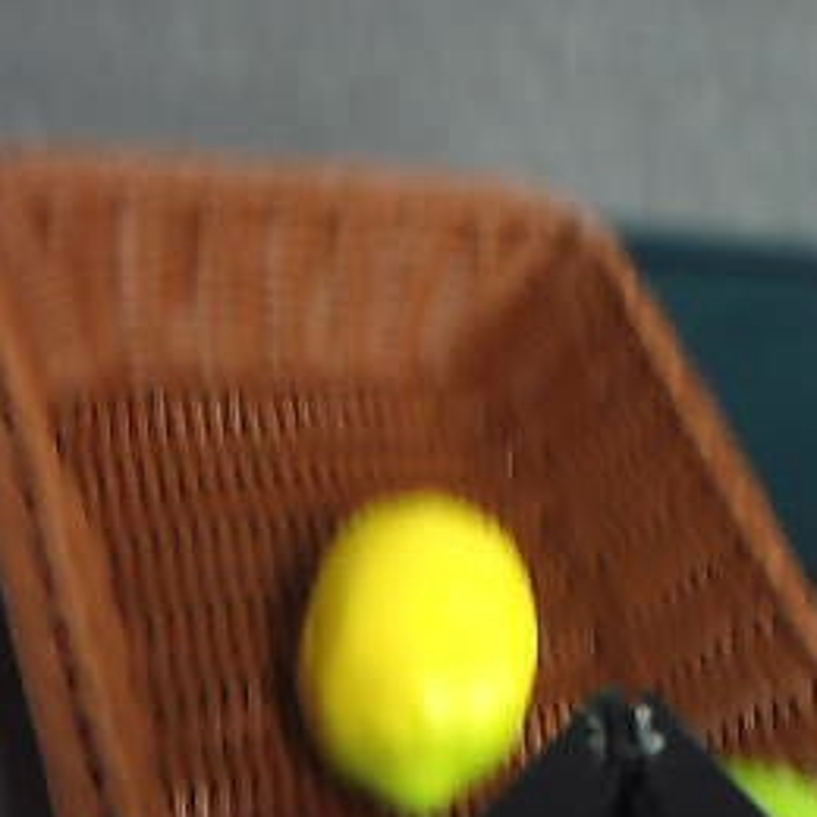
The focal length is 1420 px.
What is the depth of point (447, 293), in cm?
42.9
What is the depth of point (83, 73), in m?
0.463
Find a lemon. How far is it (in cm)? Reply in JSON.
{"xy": [422, 611], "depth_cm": 31.8}
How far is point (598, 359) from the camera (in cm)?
41.7
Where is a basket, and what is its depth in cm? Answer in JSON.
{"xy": [205, 356], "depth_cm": 39.8}
